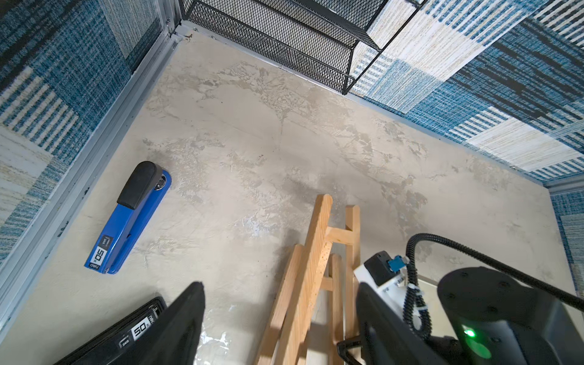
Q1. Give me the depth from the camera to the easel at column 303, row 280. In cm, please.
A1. 24.2cm

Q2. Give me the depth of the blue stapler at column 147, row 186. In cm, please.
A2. 28.1cm

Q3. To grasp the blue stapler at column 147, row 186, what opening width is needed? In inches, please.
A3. 2.0in

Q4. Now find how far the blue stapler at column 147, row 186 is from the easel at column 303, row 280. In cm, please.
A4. 23.8cm

